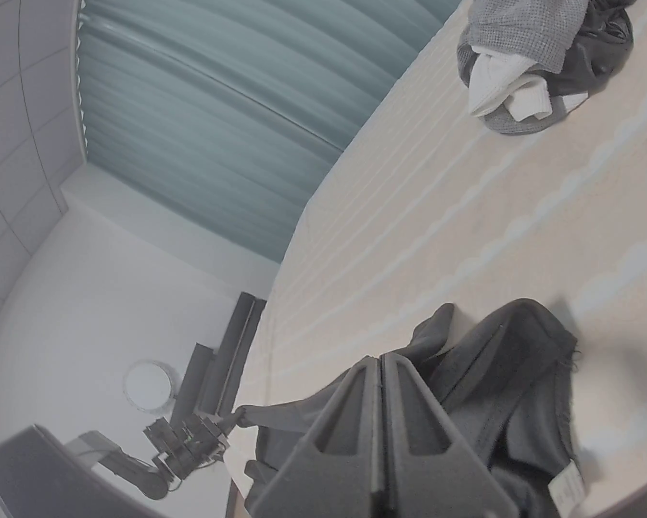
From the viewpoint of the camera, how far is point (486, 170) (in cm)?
21.1

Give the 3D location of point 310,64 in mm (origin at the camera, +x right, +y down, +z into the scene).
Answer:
(-119, -1099, 1196)

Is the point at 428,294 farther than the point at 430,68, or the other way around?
the point at 430,68

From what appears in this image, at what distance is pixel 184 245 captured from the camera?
2.438 m

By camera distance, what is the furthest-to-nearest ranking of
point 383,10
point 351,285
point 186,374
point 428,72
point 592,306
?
point 186,374 → point 383,10 → point 428,72 → point 351,285 → point 592,306

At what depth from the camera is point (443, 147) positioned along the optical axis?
309mm

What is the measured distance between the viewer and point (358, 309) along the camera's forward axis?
35.9 cm

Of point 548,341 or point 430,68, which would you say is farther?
point 430,68

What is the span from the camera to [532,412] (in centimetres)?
8.9

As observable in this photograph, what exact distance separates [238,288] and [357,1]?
2.507m

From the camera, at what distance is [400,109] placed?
62.7cm

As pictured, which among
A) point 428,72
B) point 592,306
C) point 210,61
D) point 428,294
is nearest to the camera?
point 592,306

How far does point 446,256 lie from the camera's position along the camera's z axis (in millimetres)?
226

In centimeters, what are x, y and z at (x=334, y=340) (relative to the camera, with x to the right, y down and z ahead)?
(1.4, 12.8, 39.2)

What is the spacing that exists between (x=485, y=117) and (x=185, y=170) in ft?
7.726

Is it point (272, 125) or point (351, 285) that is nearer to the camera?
point (351, 285)

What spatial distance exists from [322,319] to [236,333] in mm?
2070

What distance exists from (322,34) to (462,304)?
4.988 ft

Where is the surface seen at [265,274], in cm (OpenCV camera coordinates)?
(-62.5, 16.7, 273.4)

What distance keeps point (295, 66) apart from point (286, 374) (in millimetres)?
1519

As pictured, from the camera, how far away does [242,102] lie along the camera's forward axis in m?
1.453

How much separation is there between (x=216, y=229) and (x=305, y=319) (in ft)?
7.541

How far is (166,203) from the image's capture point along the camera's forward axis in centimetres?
240.9
